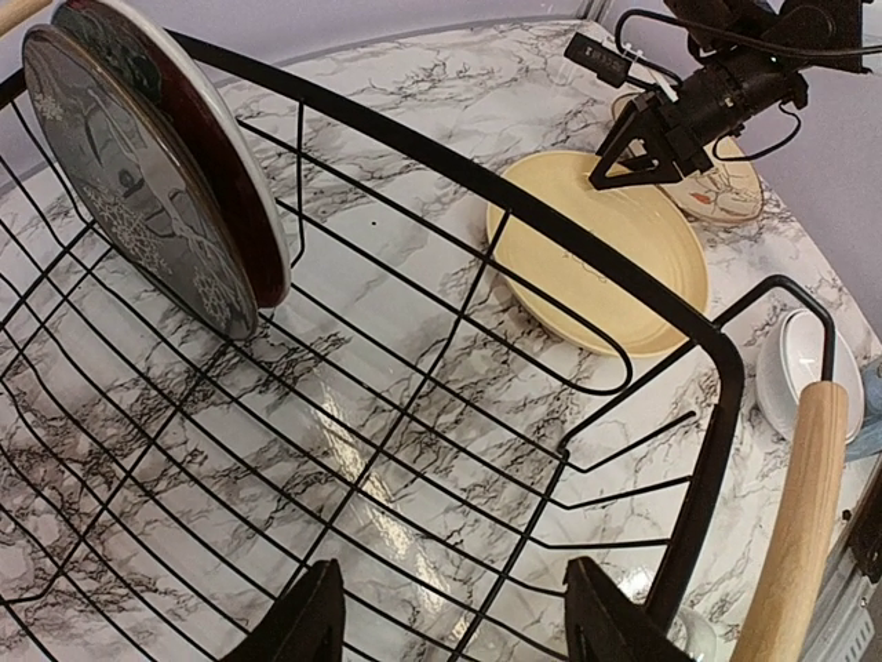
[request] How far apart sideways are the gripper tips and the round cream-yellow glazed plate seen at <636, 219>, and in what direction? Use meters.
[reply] right 0.164 meters
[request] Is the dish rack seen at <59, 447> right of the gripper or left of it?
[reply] left
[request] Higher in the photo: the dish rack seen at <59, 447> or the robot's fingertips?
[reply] the dish rack seen at <59, 447>
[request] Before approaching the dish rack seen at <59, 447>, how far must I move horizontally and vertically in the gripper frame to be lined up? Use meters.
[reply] left 0.268 meters, down 0.076 meters
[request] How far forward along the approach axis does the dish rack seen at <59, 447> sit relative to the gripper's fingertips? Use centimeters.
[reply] 12.1 centimeters
